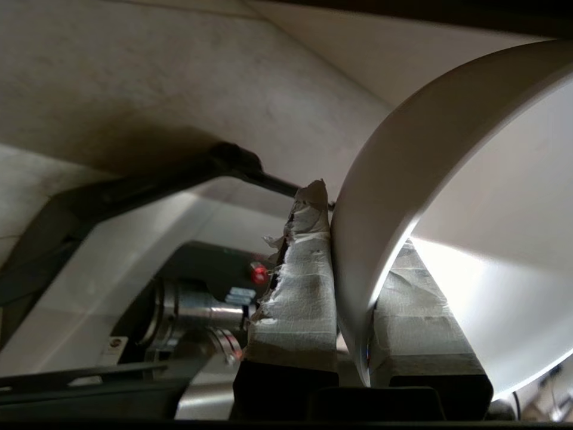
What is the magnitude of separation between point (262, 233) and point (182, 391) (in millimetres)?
238

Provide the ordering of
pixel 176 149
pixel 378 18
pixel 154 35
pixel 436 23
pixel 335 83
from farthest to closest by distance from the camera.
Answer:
pixel 335 83 → pixel 176 149 → pixel 154 35 → pixel 378 18 → pixel 436 23

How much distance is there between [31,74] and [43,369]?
0.360 m

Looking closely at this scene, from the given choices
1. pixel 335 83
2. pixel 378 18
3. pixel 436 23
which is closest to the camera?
pixel 436 23

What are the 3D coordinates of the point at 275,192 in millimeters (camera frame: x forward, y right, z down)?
(489, -13, -28)

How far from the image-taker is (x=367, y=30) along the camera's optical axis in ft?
1.269

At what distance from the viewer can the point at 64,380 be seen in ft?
0.846

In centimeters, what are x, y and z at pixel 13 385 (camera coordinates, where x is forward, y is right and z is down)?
(24.3, -16.6, 10.4)

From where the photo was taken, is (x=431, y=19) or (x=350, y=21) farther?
(x=350, y=21)

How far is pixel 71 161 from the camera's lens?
575 mm

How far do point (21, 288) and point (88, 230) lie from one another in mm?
89

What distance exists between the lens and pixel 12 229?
1.876ft

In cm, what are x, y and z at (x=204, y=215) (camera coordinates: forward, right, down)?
(44.8, -9.2, 0.1)

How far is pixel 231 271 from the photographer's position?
0.508m

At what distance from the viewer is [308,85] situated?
723 millimetres

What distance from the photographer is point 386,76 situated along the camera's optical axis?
0.552 meters

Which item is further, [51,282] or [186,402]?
[51,282]

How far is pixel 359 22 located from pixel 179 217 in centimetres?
27.4

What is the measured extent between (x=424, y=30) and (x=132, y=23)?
1.361ft

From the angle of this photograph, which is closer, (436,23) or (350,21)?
(436,23)

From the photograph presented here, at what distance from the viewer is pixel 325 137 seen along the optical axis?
79.9 centimetres

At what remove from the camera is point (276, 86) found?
69.4cm

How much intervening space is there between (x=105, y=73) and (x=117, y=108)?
50 millimetres
